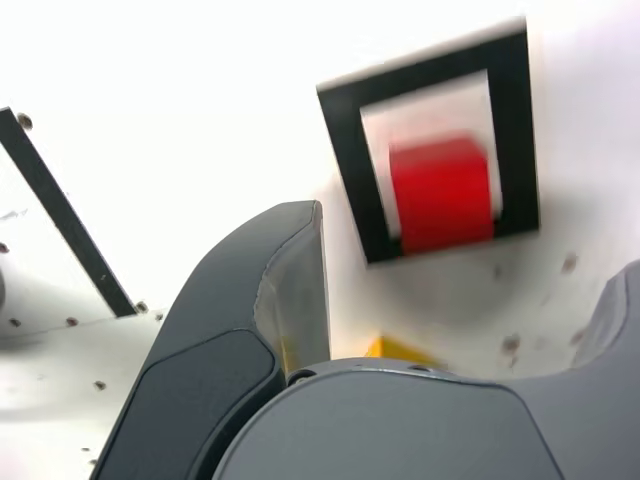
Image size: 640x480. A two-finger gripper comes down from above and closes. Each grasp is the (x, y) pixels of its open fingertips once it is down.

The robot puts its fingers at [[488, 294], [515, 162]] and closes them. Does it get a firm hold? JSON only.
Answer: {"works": false, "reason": "slips"}

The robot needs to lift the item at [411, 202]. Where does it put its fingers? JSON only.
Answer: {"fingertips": [[373, 195], [502, 178]]}

